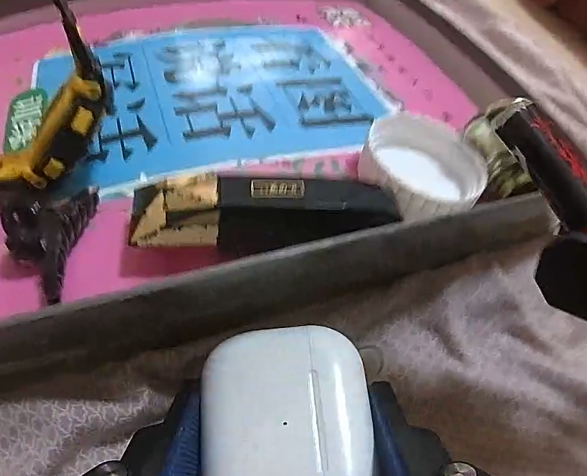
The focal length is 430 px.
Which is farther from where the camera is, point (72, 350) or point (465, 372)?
point (465, 372)

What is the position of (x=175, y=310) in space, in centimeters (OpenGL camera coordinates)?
(-2.9, -1.8, -10.3)

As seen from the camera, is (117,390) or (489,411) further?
(489,411)

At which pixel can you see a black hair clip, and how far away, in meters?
(46, 231), 0.112 meters

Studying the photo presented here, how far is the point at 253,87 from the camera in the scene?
0.632 ft

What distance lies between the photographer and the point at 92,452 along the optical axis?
0.320 feet

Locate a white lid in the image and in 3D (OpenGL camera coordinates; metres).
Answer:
[423, 167], at (0.055, 0.030, -0.174)

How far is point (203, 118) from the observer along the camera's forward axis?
173 millimetres

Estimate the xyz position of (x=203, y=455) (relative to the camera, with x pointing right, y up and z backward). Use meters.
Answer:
(-0.022, -0.052, -0.092)

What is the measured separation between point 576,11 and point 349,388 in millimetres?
758

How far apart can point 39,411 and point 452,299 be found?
0.473ft

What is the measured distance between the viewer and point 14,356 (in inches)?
3.56

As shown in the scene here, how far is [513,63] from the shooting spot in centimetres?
31.5

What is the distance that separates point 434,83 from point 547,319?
14.6 centimetres

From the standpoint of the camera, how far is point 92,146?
0.504ft

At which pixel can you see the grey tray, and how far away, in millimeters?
(186, 294), 98 millimeters

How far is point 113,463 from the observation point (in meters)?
0.073

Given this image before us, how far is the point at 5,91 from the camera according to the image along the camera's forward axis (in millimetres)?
168

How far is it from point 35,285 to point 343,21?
0.800ft

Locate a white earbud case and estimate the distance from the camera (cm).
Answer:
(288, 431), 9.1 cm

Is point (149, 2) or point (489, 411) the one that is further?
point (149, 2)
